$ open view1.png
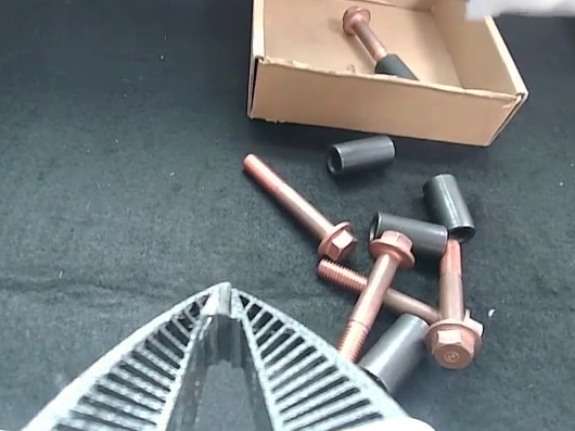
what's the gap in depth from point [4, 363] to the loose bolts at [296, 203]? Approximately 3.0 inches.
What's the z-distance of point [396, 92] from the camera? Approximately 13.1 inches.
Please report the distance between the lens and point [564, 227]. Approximately 12.1 inches.
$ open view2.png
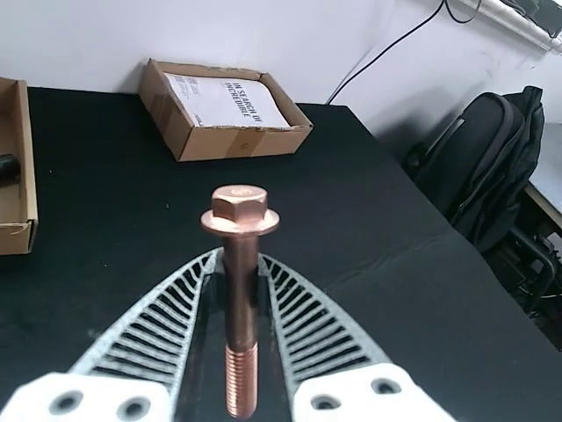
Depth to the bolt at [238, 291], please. Approximately 5.0 inches.
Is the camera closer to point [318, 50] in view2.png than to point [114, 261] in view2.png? No.
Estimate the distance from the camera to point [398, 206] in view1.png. Approximately 12.0 inches.
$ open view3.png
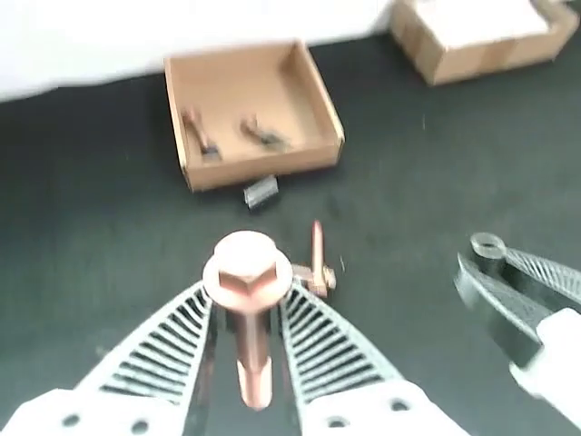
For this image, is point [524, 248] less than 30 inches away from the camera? Yes.
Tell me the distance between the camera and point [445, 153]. Approximately 19.0 inches.
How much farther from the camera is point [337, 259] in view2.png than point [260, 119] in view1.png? 8.4 inches.
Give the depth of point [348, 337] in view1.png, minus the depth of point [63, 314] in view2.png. -5.0 inches.
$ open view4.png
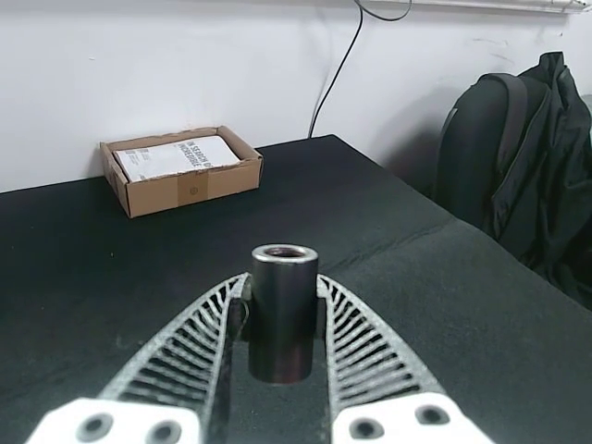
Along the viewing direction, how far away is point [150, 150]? Approximately 22.1 inches.
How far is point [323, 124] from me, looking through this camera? Approximately 29.8 inches.
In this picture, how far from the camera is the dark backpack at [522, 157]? Approximately 32.0 inches.
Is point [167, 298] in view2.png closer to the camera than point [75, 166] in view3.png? Yes.
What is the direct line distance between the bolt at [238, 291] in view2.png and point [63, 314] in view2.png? Approximately 11.7 inches.
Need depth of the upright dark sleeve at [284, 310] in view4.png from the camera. Approximately 4.8 inches.
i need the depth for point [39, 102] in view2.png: Approximately 22.0 inches.
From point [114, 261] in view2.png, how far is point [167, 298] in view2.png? Approximately 13.5 inches.
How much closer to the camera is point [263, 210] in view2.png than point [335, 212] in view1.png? 6.6 inches.
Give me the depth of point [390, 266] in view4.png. Approximately 19.7 inches.
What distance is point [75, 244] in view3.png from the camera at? Approximately 16.5 inches.
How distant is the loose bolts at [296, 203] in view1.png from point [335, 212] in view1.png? Approximately 1.1 inches.
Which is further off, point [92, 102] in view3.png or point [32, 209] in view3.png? Point [92, 102] in view3.png.
